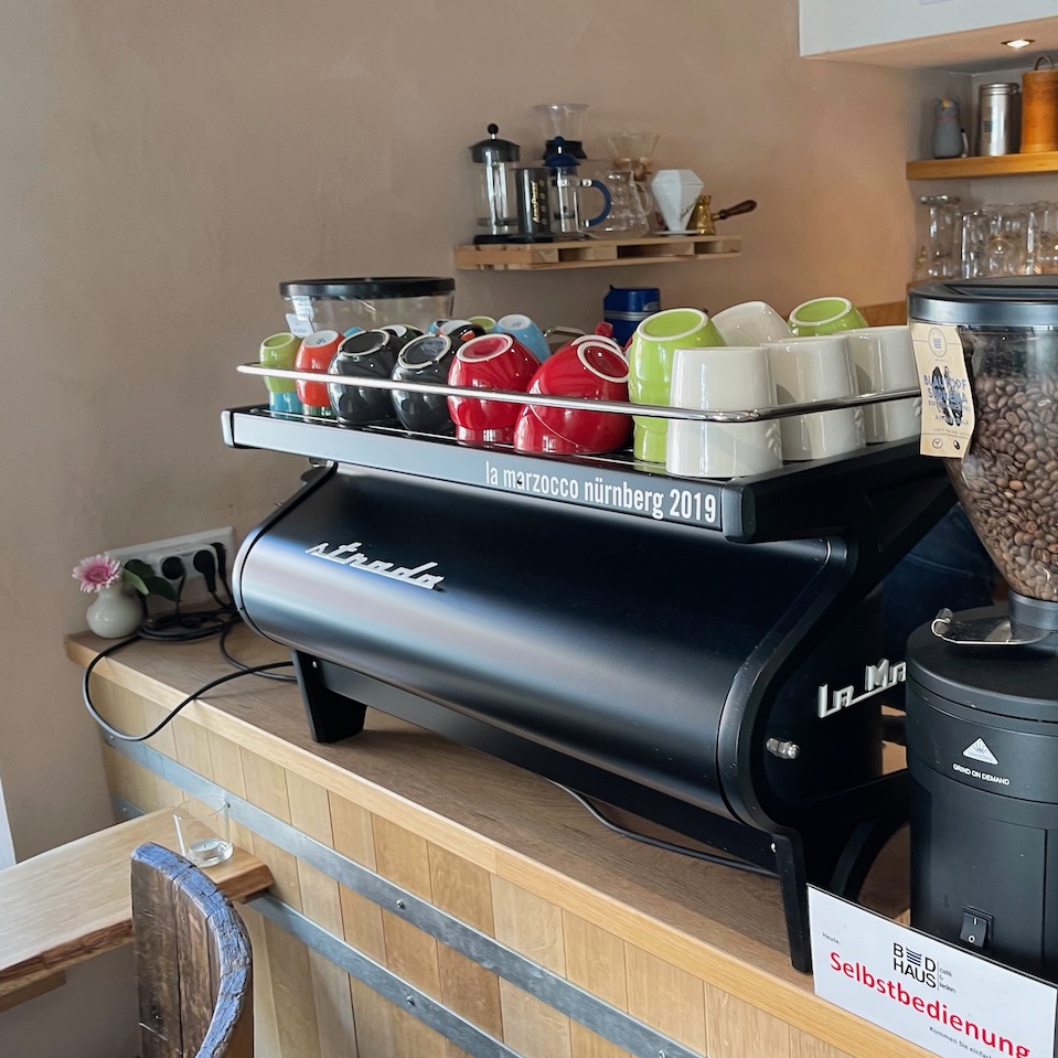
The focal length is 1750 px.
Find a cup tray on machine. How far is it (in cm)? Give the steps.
Position in the image: (604, 477)
Opposite edges: (226, 437), (941, 471)
Apparent size = √((941 - 226)² + (471 - 437)²) = 716 px
True size ≈ 61.7 cm
Distance = focal length × true size / apparent size = 1750 × 61.7 / 716 = 150.8 cm
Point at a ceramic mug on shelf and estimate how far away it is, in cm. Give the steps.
Position in the image: (661, 369)
Opposite edges: (637, 458), (681, 309)
Apparent size = √((681 - 637)² + (458 - 309)²) = 155 px
True size ≈ 13.8 cm
Distance = focal length × true size / apparent size = 1750 × 13.8 / 155 = 155.8 cm
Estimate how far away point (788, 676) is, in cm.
145.3
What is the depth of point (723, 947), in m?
1.528
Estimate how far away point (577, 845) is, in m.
1.719
